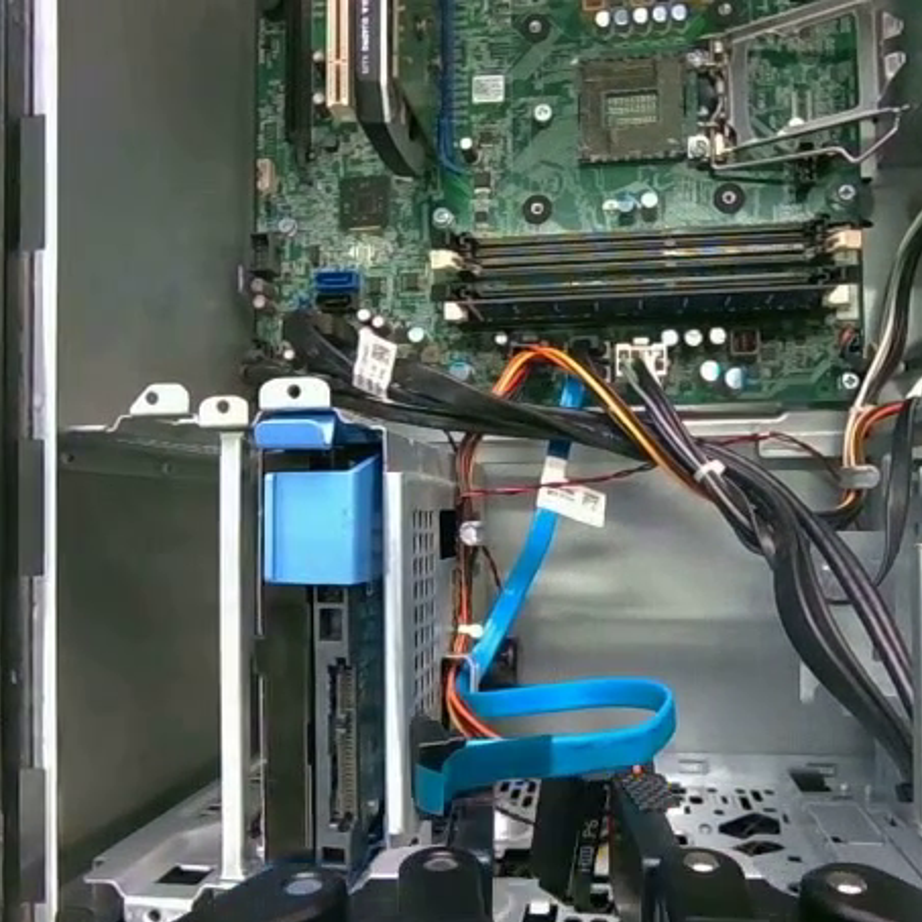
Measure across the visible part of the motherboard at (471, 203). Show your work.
Actual size ≈ 24.4 cm
Edges: (257, 203), (863, 203)
Size in pixels = 863 − 257 = 606 px
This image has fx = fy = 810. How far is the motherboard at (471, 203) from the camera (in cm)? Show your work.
Depth = focal length × actual size ÷ size in pixels = 810 × 24.4 ÷ 606 = 32.6 cm
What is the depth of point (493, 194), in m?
0.33
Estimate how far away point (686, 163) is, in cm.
31.7
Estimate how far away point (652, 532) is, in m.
0.34
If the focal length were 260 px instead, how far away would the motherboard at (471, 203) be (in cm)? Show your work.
Depth = focal length × actual size ÷ size in pixels = 260 × 24.4 ÷ 606 = 10.5 cm
